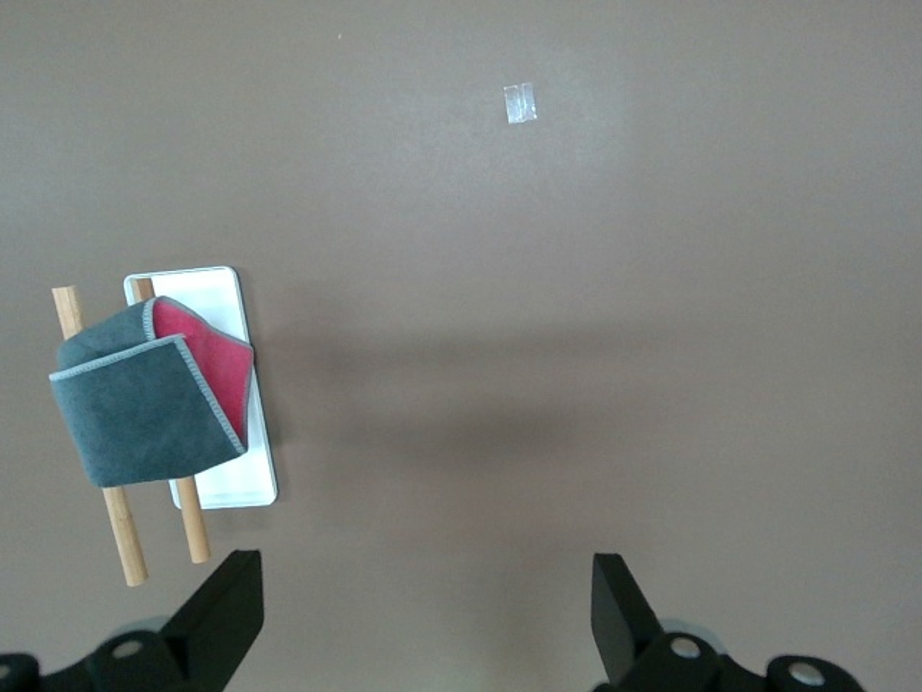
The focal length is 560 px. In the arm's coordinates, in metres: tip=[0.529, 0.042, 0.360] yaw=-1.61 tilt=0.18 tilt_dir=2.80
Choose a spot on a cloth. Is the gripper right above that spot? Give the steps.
Cloth: at (141, 408)
Spot straight below the gripper: (474, 317)
Gap right in the picture: about -0.249 m
Gap up in the picture: about -0.043 m
Picture right, in the arm's axes = (cos(yaw), sin(yaw)) = (cos(-1.61), sin(-1.61)) = (-0.039, -0.999)
Picture up, in the arm's axes = (-sin(yaw), cos(yaw)) = (0.999, -0.039)
Move = gap right * picture right + gap up * picture up = -0.249 * (-0.039, -0.999) + (-0.043) * (0.999, -0.039) = (-0.033, 0.250) m
Goal = tip + move = (0.529, 0.042) + (-0.033, 0.250) = (0.496, 0.292) m
Length of the move = sqrt((-0.033)^2 + 0.250^2) = 0.252 m
Lined up (within 0.02 m)? 0.252 >= 0.02, so no
